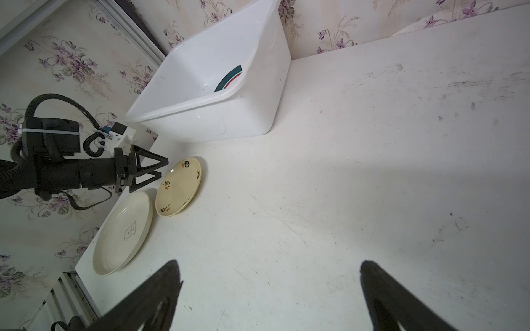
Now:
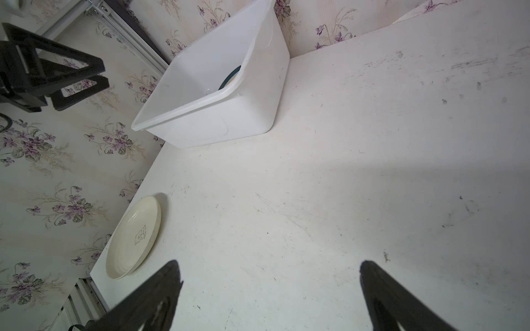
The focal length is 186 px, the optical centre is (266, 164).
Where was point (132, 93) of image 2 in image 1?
[125, 82]
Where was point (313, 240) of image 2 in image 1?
[307, 247]
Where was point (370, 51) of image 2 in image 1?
[371, 61]
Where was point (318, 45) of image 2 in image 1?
[319, 50]
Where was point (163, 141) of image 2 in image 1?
[156, 135]
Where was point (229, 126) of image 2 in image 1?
[228, 125]
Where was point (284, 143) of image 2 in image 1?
[282, 147]
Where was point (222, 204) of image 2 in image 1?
[217, 204]
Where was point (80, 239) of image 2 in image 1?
[65, 232]
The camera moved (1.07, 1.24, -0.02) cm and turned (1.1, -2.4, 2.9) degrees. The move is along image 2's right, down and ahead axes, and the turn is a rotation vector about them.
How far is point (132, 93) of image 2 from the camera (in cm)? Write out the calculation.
Same point in image 1: (125, 82)
Lens distortion: small, but non-square pixels can throw off triangulation
Estimated depth ≈ 70.4 cm
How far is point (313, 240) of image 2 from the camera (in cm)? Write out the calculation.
Same point in image 1: (307, 247)
Lens distortion: small, but non-square pixels can throw off triangulation
Estimated depth ≈ 26.9 cm
